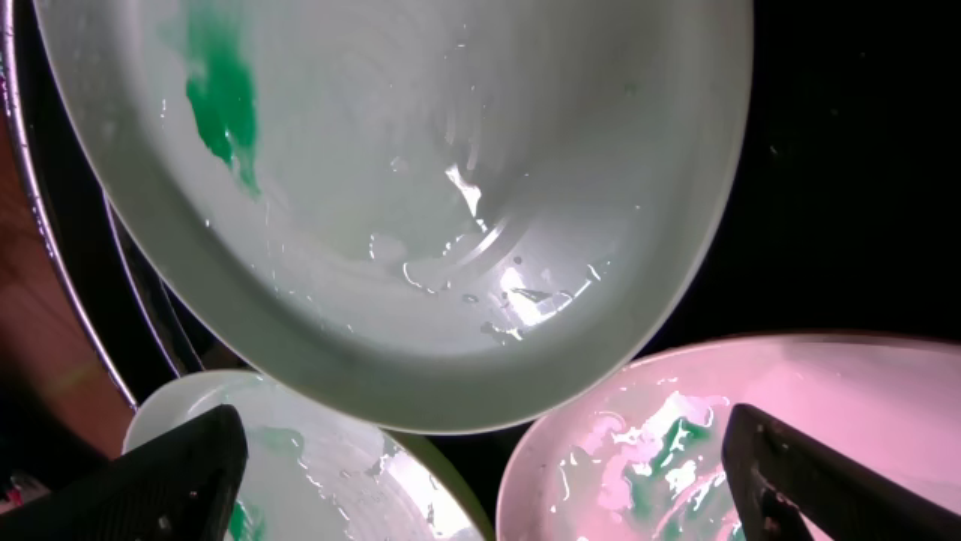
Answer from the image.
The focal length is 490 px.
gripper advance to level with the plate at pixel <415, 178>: 6 cm.
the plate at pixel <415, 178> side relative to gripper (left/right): Left.
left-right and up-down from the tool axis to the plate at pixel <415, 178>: 2 cm left and 4 cm up.
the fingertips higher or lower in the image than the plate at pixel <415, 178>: Lower.
